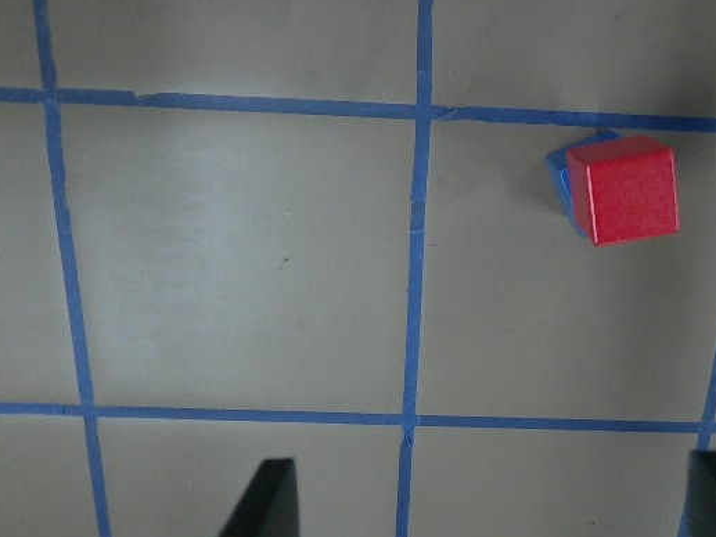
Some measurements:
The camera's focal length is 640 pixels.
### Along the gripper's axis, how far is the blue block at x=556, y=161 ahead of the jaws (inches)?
10.6 inches

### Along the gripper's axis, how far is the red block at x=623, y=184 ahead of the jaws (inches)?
7.8 inches

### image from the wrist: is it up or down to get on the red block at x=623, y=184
up

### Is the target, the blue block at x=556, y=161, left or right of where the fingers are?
right

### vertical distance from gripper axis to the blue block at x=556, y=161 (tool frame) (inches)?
up 3.1 inches

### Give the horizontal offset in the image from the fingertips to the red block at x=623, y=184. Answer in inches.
right 3.4 inches

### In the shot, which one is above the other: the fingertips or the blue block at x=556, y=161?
the blue block at x=556, y=161

